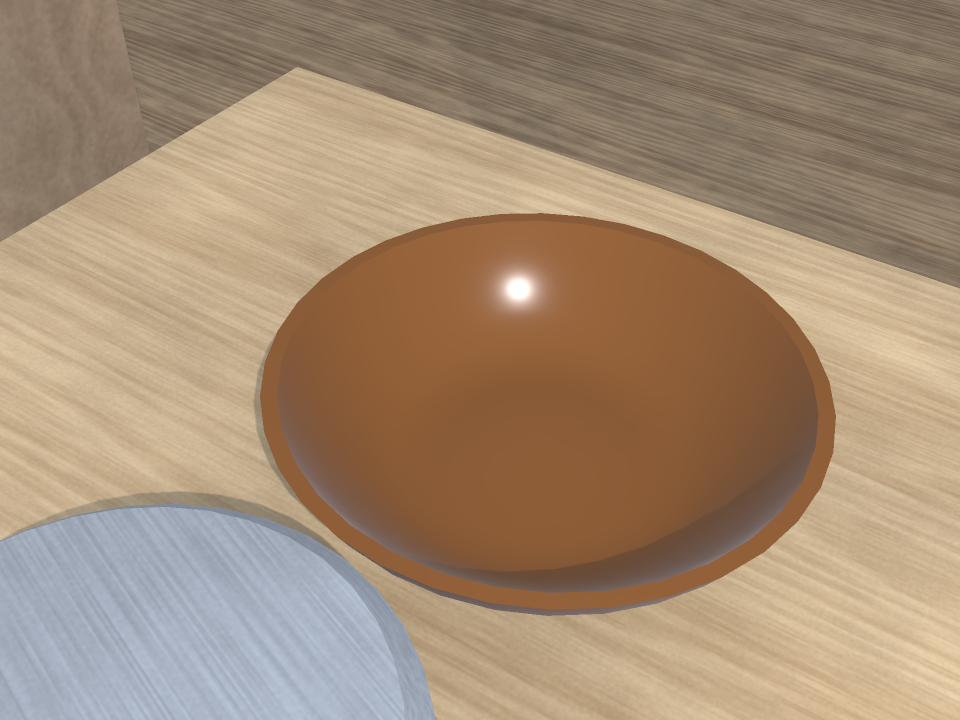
Q1. Which is the more faraway one, the spot at <40, 639> or the bowl at <547, 413>?
A1. bowl at <547, 413>

Q2. Looking at this photo, what's the depth of the spot at <306, 161> (cm)? Round it. Leave out the unit.
A2. 30

Q3. Would you say the spot at <621, 235> is behind the spot at <387, 634>, depth-wise, from the camera's view? Answer yes or no.
A3. Yes.

Q4. Could you work out the distance between the spot at <117, 693> and the bowl at <547, 413> (cm)? Round it. Leave out the unit.
A4. 11

Q5. What's the distance from my viewpoint to the spot at <691, 231> (cm)? Round it. Leave out the unit.
A5. 28

Q6. How far does the spot at <98, 589> lie from the point of view of this shot (cm)? Round it. Leave out the unit.
A6. 15

Q7. Can you estimate how far the spot at <306, 161> is from the spot at <387, 634> (cm)? Round it. Leave out the unit.
A7. 18

Q8. Is the spot at <117, 693> in excess of 10 cm from the lens? Answer yes or no.
A8. Yes.

